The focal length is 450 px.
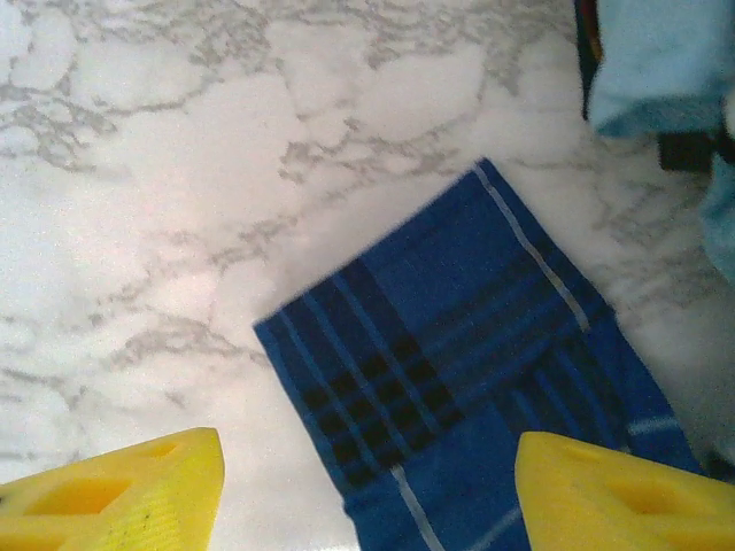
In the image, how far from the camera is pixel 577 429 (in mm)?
135

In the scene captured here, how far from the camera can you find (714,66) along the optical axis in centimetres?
8.0

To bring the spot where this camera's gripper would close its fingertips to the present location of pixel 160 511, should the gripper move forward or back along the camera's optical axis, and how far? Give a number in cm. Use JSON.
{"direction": "back", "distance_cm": 2.5}

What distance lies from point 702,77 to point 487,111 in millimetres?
60

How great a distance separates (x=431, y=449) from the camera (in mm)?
133

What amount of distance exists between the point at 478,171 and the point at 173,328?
106 mm

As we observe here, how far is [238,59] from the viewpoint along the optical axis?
0.133 meters

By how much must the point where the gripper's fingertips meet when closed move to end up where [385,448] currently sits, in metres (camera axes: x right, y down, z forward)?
(0.005, 0.014, 0.040)

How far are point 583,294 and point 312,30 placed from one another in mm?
112

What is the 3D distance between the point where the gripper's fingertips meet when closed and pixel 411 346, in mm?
45

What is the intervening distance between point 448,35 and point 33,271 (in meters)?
0.147

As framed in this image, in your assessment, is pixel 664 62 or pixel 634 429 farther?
pixel 634 429

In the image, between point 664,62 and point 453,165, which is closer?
point 664,62

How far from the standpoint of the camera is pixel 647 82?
8.5cm

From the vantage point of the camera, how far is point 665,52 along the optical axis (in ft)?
0.267

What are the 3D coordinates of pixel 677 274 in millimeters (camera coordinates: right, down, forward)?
(95, -1, 137)

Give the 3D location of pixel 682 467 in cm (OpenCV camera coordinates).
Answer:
(9.3, 5.6, 13.2)

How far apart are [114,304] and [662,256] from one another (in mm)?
171

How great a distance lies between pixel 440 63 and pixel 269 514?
0.153 meters

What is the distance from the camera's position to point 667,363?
14.0 cm

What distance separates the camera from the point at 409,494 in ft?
0.438

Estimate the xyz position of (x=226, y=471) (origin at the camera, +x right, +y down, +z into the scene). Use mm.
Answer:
(-47, 64, 149)

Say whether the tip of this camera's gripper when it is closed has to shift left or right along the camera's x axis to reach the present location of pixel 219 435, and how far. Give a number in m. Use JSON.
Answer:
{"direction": "left", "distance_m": 0.049}

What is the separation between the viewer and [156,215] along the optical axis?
0.139 meters

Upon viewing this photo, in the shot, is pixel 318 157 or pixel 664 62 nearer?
pixel 664 62
